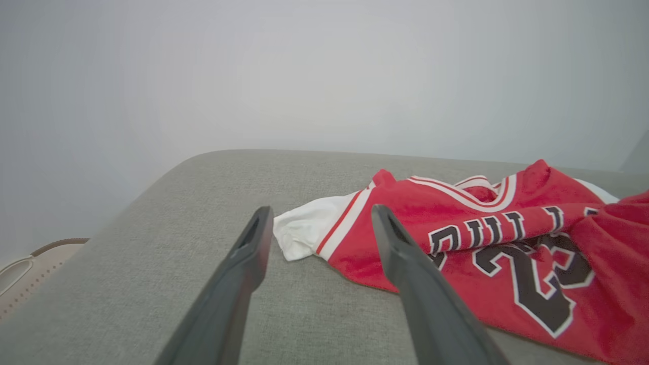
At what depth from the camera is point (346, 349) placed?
18.5 centimetres

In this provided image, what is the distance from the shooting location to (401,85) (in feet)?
1.655

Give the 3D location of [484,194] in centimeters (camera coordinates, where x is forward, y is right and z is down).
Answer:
(30.2, 20.1, 2.3)

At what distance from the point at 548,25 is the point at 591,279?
0.471 m

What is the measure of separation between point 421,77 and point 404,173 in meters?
0.227

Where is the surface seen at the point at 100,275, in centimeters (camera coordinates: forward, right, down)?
(24.7, -22.9, 10.2)

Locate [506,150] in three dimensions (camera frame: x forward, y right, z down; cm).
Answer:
(55.0, 41.9, -5.7)

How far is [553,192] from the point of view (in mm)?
275

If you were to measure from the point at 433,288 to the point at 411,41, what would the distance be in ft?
1.655

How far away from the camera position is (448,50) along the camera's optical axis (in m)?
0.461

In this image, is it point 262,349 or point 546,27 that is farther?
point 546,27

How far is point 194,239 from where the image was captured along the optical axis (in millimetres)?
281

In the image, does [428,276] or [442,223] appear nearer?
[428,276]

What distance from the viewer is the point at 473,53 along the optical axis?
0.460 m

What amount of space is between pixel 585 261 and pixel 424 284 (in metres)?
0.240

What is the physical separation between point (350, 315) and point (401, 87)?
0.446 m

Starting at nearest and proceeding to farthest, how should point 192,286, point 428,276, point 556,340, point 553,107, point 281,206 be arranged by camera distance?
1. point 428,276
2. point 556,340
3. point 192,286
4. point 281,206
5. point 553,107

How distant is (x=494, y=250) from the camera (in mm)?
224

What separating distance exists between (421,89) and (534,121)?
0.257 metres

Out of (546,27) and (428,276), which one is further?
(546,27)

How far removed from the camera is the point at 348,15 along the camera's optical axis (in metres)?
0.447

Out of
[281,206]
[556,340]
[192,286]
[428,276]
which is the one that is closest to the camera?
[428,276]

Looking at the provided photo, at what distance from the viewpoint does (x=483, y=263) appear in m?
0.222
